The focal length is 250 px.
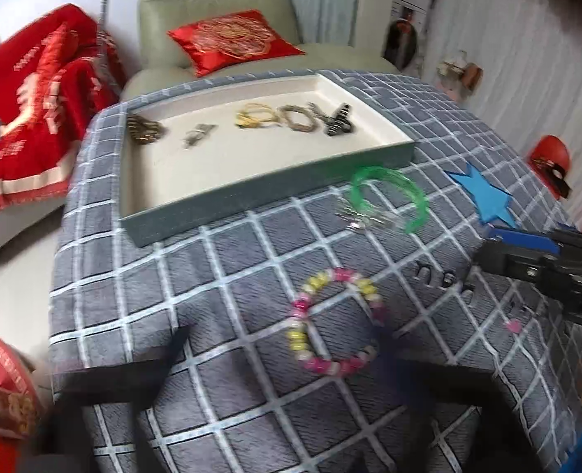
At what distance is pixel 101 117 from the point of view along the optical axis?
0.297 metres

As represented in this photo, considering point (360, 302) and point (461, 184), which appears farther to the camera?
point (461, 184)

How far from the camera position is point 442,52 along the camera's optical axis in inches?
60.34

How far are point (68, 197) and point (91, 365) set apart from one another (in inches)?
7.49

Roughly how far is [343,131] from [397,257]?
0.170 meters

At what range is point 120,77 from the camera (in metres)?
0.908

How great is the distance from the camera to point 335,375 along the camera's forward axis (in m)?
0.133

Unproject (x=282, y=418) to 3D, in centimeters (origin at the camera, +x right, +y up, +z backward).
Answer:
(-0.4, -10.2, -11.6)

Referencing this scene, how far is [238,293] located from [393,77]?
23.78 inches

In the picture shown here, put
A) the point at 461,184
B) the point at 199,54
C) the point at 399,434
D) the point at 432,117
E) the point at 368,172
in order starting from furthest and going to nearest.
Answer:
the point at 199,54 → the point at 432,117 → the point at 461,184 → the point at 368,172 → the point at 399,434

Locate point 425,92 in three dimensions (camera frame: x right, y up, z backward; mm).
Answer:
(314, 332, -460)

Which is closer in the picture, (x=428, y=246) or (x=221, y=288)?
(x=221, y=288)

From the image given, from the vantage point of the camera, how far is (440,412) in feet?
0.378

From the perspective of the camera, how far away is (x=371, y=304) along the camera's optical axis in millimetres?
161

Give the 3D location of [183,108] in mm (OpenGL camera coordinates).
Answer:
(-142, 173, -288)

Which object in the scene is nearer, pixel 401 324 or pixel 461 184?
pixel 401 324

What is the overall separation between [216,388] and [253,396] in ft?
0.073

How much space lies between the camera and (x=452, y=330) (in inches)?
5.96

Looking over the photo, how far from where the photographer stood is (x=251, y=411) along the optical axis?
117mm

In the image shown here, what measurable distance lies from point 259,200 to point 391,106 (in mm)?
317

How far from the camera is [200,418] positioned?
112mm

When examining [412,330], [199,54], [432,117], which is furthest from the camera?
[199,54]

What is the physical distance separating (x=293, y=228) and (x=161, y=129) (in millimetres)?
218
